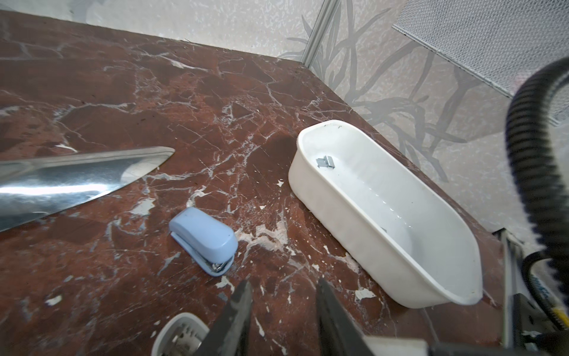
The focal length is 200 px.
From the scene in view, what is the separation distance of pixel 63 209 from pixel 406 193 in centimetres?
40.0

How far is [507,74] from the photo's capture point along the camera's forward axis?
14.12 inches

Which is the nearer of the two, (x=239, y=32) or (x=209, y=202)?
(x=209, y=202)

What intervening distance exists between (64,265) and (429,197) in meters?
0.406

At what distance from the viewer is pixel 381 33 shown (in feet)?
1.859

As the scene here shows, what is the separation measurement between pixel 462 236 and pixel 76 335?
0.392m

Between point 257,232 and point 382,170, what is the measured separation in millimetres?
227

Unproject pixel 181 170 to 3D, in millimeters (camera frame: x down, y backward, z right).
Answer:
(-7, -231, -118)

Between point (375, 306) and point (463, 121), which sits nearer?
point (375, 306)

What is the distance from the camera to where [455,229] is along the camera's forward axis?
0.275 metres

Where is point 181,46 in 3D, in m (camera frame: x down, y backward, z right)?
(-0.258, -0.422, -0.215)

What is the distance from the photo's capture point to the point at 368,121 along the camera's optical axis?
646mm

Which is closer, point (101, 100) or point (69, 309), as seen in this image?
point (69, 309)

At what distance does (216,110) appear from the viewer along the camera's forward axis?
0.328 meters

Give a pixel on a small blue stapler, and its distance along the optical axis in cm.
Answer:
(204, 239), 15.7 cm

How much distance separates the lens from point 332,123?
313mm

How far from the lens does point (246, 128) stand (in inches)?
12.99

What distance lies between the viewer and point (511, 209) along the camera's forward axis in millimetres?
459
